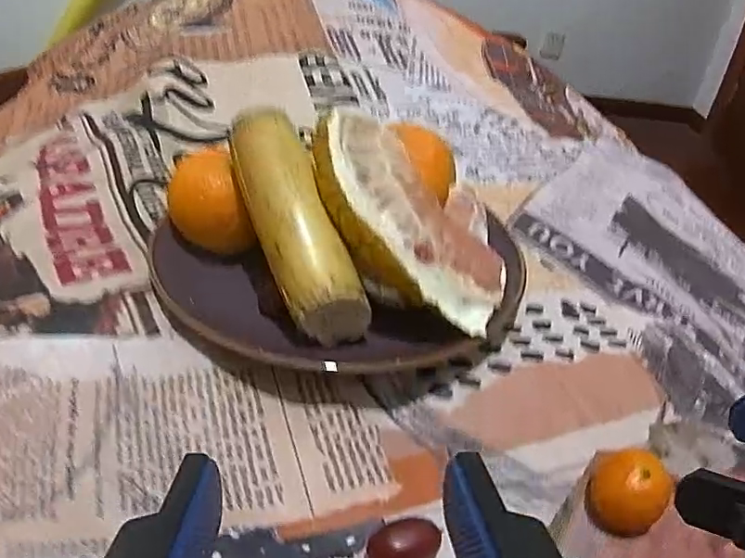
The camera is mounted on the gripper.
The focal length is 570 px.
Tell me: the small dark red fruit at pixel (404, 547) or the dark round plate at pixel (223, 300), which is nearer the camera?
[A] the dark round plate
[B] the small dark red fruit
B
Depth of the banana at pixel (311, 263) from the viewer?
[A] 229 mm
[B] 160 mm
A
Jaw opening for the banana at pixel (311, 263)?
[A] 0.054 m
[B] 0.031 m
B
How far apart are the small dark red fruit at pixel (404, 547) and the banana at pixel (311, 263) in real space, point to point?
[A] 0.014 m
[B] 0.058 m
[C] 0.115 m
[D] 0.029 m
C
